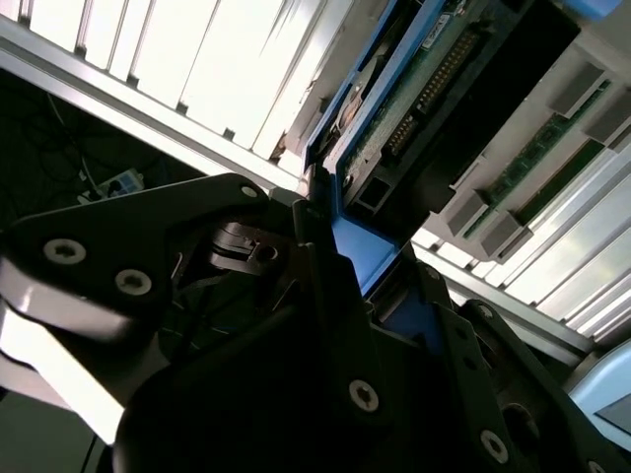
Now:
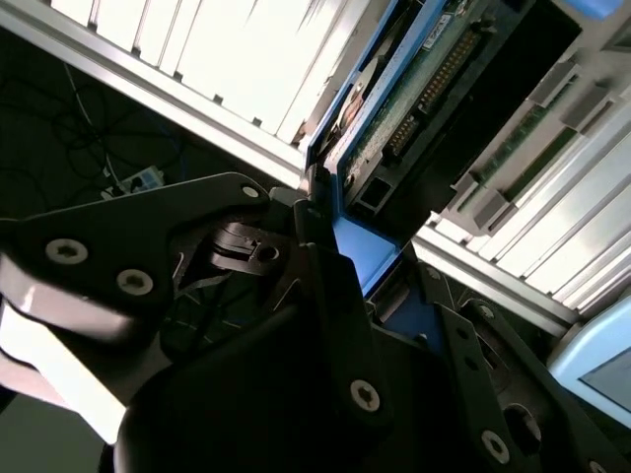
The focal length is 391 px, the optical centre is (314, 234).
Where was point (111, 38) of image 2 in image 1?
[49, 36]
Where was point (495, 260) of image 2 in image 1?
[503, 286]
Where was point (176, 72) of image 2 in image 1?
[131, 76]
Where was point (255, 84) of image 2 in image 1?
[225, 90]
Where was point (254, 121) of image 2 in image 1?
[226, 133]
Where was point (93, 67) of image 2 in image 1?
[28, 70]
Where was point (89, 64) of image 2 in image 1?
[23, 67]
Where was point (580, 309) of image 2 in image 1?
[596, 337]
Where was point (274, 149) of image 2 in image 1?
[250, 165]
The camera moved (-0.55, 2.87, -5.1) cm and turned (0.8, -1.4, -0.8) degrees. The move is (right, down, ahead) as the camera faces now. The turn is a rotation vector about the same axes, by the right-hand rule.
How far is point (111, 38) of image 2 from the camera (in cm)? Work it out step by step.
In image 1: (49, 36)
Lens distortion: small
With the camera's turn undone = (49, 36) rotated by (-0.8, 1.4, 0.8) degrees = (67, 42)
Parallax in x = 67 - 111 = -44 px
Pixels from centre = 67 - 314 = -247 px
Depth = (focal length * move right - pixels from centre * move ahead) / parallax = (391 * (-0.55) - (-247) * (-5.1)) / (-44) = (-215.05 - 1259.7) / (-44) = -1474.75 / (-44) = 33.5 cm
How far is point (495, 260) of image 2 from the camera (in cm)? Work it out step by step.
In image 1: (503, 286)
Lens distortion: small
With the camera's turn undone = (503, 286) rotated by (-0.8, 1.4, 0.8) degrees = (515, 295)
Parallax in y = 295 - 260 = 35 px
Pixels from centre = 295 - 234 = 61 px
Depth = (focal length * move down - pixels from centre * move ahead) / parallax = (391 * 2.87 - 61 * (-5.1)) / 35 = (1122.17 - (-311.1)) / 35 = 1433.27 / 35 = 41.0 cm
